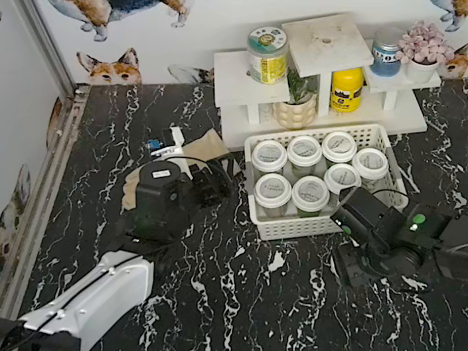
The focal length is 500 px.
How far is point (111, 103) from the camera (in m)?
1.213
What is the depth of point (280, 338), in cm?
85.3
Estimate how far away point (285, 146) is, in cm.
102.3
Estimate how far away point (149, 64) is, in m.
1.237
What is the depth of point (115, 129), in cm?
115.6
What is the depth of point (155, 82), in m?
1.260
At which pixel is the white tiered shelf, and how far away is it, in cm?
(331, 85), 108.9 cm
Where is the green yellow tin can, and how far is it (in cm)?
(268, 46), 96.7 cm
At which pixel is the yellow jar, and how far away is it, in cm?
(347, 83), 109.0 cm
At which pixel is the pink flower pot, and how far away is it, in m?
(421, 48), 0.943 m
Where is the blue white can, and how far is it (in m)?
(385, 62), 1.001 m
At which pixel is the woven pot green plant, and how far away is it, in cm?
(299, 110), 107.8 cm
